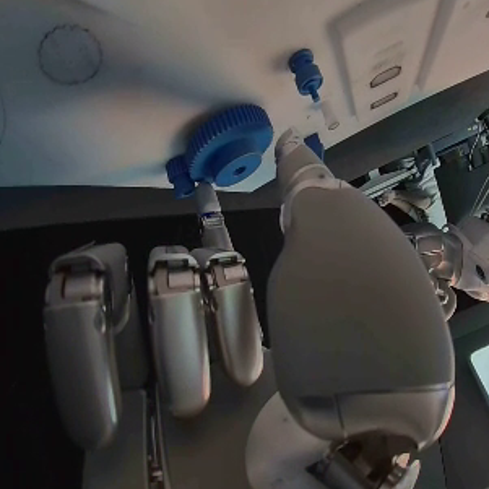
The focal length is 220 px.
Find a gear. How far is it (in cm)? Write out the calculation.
Pixel: (229, 142)
Edges: (188, 166), (272, 124)
Span in pixels = √((272 − 188)² + (166 − 124)²) = 94 px
Physical span ≈ 5.5 cm
Depth = focal length × physical span / span in pixels = 220 × 5.5 / 94 = 12.9 cm
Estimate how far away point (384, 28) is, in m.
0.078
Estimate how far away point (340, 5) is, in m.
0.072
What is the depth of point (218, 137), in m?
0.117
